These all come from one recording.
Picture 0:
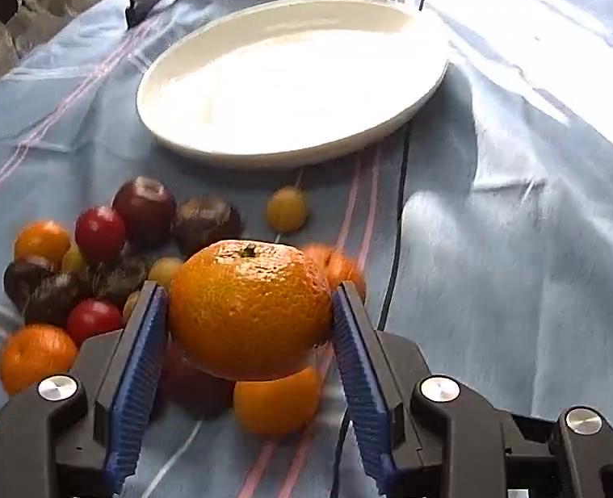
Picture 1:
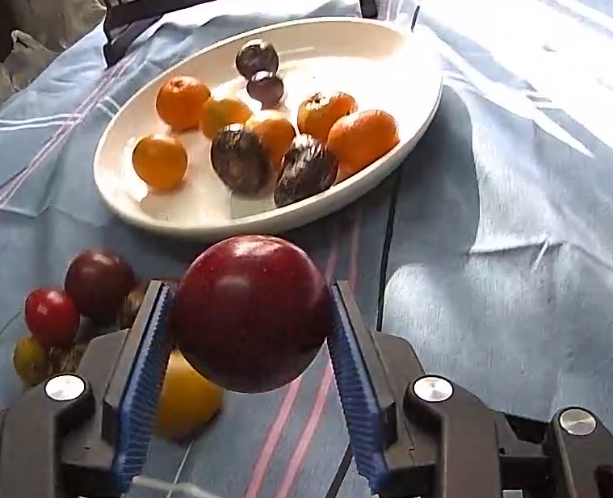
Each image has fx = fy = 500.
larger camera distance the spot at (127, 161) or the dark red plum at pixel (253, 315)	The spot at (127, 161).
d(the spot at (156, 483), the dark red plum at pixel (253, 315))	5 inches.
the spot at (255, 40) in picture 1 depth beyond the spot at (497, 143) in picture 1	5 inches.
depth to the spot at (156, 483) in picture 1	8 inches.
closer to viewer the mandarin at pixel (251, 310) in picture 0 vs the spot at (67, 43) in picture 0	The mandarin at pixel (251, 310) in picture 0.
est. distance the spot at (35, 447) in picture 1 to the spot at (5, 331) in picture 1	11 inches.
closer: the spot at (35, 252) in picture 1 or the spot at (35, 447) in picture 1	The spot at (35, 447) in picture 1.
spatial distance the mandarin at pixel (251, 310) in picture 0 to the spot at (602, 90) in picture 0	15 inches.
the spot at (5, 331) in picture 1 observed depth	11 inches.
